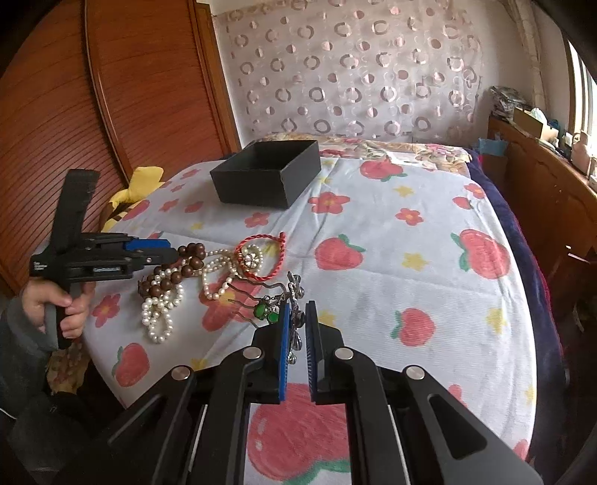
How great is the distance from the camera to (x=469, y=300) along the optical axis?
6.36 inches

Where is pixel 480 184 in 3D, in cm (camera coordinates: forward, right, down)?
(77.8, 84.5, -31.1)

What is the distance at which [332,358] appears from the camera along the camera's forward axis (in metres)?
0.077

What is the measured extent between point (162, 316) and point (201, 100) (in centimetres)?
134.1

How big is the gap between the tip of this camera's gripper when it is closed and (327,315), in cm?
5.9

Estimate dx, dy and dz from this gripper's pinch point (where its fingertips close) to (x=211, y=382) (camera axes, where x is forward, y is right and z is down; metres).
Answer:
(-0.061, -0.031, 0.010)

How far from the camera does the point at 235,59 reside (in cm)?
161.3

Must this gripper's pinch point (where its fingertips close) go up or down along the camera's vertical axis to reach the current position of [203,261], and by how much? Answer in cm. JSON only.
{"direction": "up", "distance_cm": 2.5}

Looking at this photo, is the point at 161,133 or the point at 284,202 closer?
the point at 284,202

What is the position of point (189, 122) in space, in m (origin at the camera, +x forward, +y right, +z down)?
(1.018, -0.590, -0.713)

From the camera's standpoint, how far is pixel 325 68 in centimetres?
151.6

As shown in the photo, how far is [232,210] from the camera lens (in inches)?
12.91

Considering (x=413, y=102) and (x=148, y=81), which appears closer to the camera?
(x=148, y=81)

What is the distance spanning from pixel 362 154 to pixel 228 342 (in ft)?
3.857

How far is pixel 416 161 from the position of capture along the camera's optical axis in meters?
0.994

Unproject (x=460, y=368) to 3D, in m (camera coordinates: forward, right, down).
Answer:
(0.123, 0.122, 0.087)

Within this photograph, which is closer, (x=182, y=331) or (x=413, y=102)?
(x=182, y=331)

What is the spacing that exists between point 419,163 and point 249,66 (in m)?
1.856

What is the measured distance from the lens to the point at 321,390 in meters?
0.066

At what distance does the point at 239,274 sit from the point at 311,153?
0.702 feet

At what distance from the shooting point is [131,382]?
0.145 metres

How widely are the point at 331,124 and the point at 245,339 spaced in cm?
216.7

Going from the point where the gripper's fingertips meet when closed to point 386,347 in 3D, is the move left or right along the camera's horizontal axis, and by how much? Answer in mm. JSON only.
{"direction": "right", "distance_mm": 66}

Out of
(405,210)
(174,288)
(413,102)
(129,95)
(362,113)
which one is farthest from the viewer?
(362,113)

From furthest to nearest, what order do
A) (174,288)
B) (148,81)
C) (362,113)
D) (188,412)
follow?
(362,113)
(148,81)
(174,288)
(188,412)

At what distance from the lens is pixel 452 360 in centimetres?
13.0

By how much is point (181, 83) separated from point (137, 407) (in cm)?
138.0
